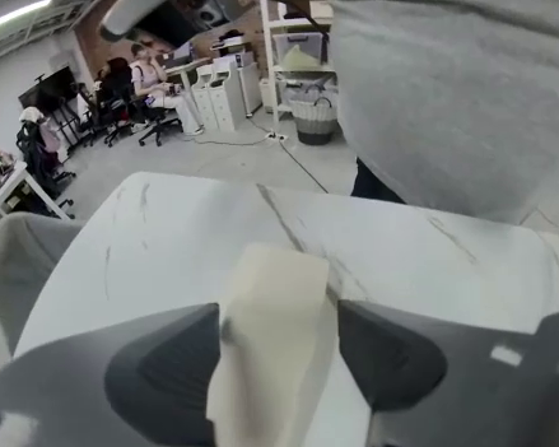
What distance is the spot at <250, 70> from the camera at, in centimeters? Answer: ~185.8 centimeters
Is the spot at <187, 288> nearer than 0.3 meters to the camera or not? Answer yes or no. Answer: Yes
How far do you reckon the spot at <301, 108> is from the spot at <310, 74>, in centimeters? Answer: ~57.0 centimeters
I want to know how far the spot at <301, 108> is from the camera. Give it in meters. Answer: ~1.341 meters
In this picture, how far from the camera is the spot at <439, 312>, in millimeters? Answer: ~119 millimeters
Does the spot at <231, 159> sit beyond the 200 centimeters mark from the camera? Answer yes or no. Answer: No
